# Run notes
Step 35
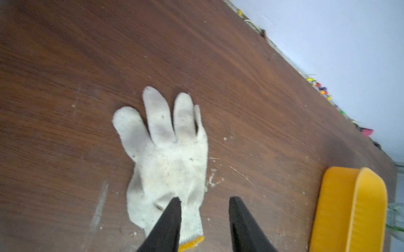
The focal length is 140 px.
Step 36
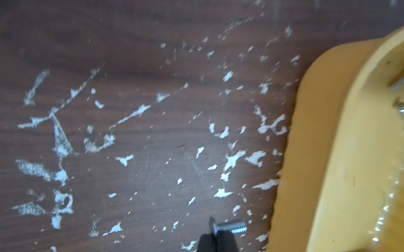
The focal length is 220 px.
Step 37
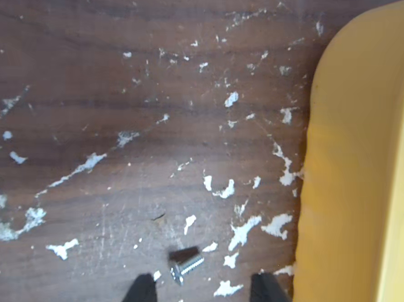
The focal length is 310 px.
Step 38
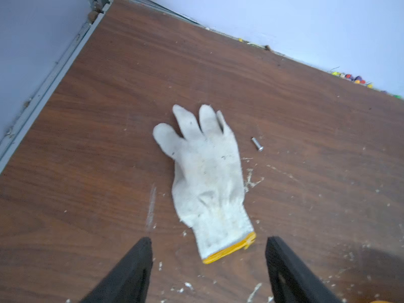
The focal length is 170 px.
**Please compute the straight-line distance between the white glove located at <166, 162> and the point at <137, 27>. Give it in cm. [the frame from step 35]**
Estimated: 17.0 cm.

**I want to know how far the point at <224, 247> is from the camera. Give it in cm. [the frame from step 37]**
16.3 cm.

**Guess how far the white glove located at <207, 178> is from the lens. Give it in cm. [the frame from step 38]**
23.6 cm, roughly.

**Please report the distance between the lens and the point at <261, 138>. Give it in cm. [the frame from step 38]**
I'd say 28.5 cm.

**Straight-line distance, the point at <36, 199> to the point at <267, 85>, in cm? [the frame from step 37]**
Roughly 11.3 cm.

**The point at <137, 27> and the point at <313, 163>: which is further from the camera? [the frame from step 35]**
The point at <313, 163> is deeper.

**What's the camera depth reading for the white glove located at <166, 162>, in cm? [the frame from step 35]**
About 18.3 cm.

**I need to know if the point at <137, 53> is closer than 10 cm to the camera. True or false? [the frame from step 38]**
False.

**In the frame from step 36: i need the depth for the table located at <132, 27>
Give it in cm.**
14.4 cm or so.

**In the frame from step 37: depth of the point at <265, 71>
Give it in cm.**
Close to 14.4 cm.

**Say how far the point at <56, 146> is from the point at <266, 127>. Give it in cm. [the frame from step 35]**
That's roughly 30.7 cm.

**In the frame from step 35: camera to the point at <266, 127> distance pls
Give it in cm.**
It's 27.7 cm away.

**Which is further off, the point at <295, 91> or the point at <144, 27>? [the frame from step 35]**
The point at <295, 91>, by depth.

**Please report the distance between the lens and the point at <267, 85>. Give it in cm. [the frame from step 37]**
Roughly 14.7 cm from the viewpoint.

